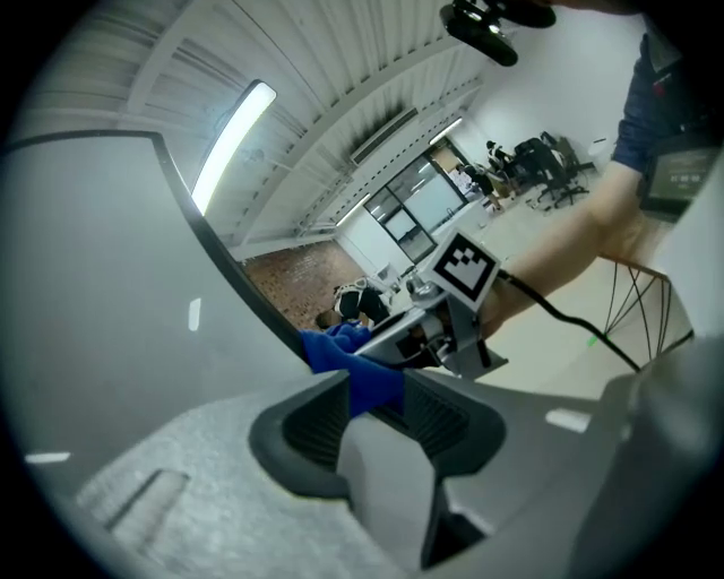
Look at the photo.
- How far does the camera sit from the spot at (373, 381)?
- About 0.5 ft
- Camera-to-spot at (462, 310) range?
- About 0.5 ft
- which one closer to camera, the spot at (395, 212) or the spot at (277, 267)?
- The spot at (277, 267)
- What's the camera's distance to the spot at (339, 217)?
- About 14.0 ft
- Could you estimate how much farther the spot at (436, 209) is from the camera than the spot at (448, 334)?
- About 13.3 ft
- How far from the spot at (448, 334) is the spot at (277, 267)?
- About 9.1 ft
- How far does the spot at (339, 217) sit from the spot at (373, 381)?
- About 15.1 ft
